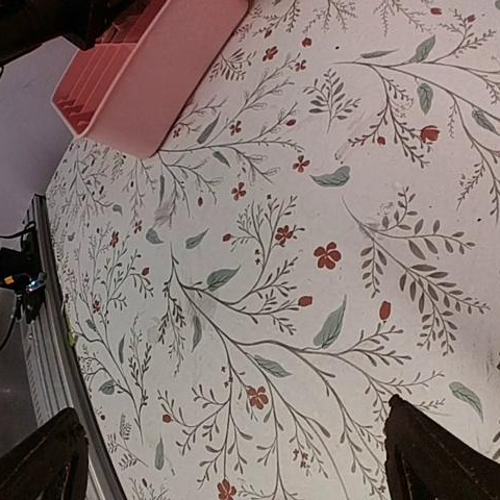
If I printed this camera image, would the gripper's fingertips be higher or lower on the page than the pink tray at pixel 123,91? lower
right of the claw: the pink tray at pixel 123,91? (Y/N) N
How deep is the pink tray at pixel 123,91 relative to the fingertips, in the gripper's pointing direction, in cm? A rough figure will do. approx. 28 centimetres
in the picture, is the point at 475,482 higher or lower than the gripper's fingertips lower
